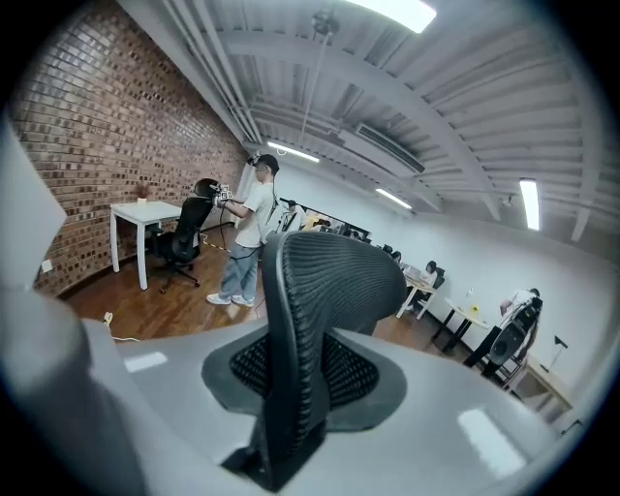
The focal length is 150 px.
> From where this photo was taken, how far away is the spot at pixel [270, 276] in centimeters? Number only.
9.0
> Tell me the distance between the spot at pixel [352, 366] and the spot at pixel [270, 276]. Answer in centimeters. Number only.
7.3
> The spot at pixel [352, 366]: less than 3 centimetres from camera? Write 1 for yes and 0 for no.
0
